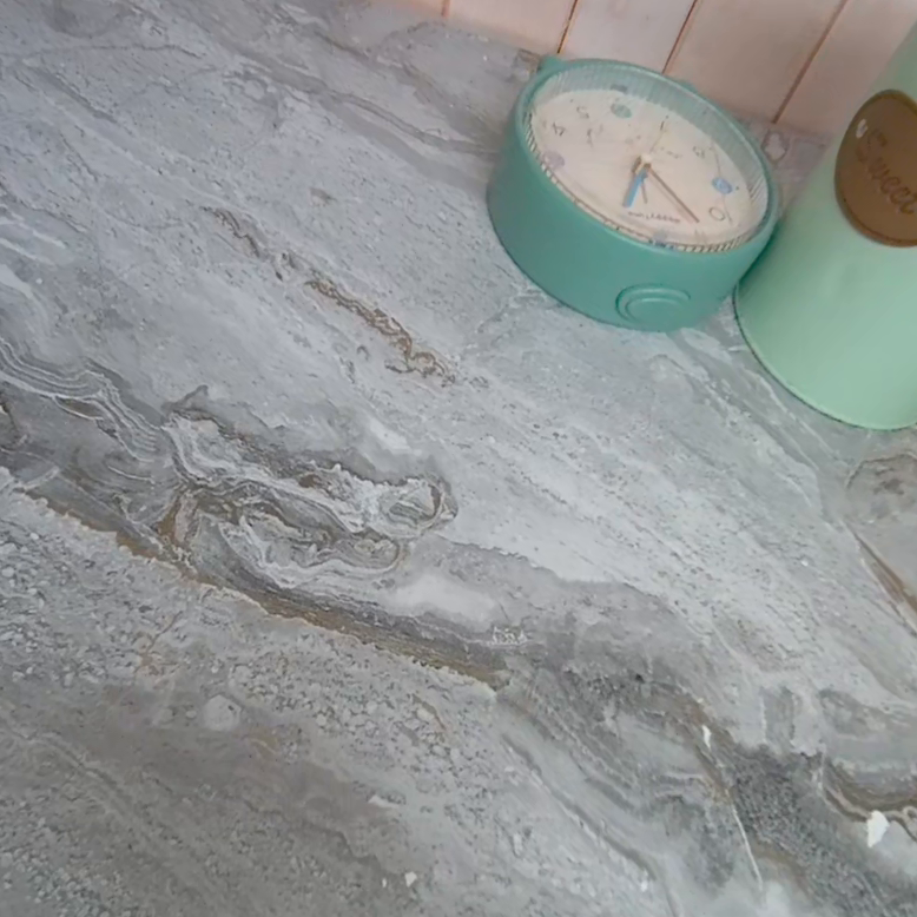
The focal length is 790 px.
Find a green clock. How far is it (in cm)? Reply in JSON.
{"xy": [629, 200], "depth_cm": 32.8}
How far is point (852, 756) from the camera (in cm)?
26.8
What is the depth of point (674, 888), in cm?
23.5
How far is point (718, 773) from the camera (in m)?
0.255
